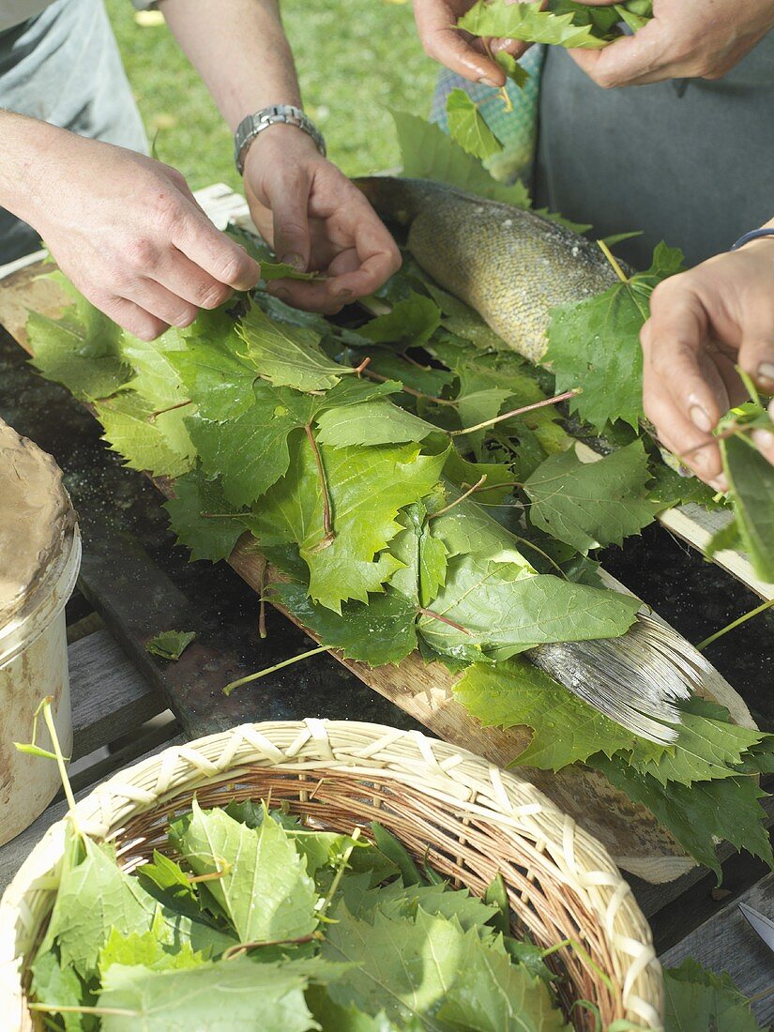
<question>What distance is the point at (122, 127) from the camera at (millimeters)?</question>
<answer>Depth: 1324 millimeters.</answer>
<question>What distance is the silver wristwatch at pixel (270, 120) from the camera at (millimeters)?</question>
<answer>Depth: 1105 millimeters.</answer>
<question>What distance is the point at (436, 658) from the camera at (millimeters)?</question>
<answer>Depth: 892 millimeters.</answer>
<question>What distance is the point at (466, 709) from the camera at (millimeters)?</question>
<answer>Depth: 869 millimeters.</answer>
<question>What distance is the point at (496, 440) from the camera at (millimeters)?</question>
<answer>Depth: 1014 millimeters.</answer>
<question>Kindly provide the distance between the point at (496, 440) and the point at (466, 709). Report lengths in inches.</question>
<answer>It comes to 8.8 inches.</answer>
